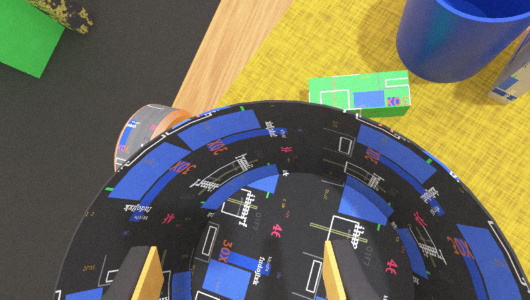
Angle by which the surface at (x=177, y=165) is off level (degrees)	81
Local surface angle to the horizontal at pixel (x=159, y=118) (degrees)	38
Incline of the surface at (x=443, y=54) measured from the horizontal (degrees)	89
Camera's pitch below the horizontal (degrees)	74
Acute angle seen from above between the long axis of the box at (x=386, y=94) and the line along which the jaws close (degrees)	2
